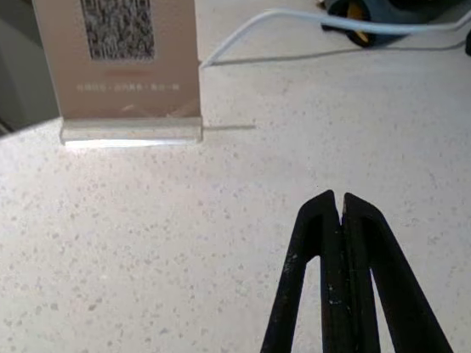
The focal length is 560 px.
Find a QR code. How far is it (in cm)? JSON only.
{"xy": [115, 12], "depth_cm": 35.5}
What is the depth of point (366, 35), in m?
0.542
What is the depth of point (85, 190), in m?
0.356
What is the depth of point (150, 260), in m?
0.313
